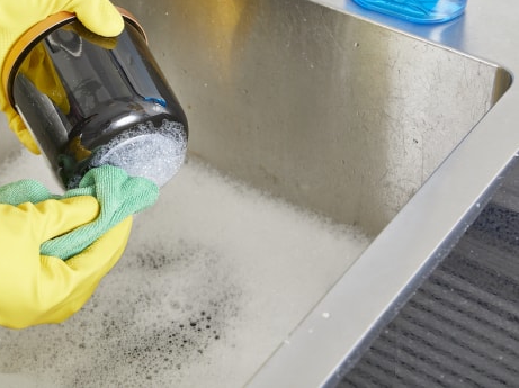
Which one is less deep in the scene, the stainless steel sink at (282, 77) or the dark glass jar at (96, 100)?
the dark glass jar
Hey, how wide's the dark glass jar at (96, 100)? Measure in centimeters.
about 11 centimeters
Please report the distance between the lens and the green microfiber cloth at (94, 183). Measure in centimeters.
about 103 centimeters
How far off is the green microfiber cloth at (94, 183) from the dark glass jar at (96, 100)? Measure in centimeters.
about 6 centimeters
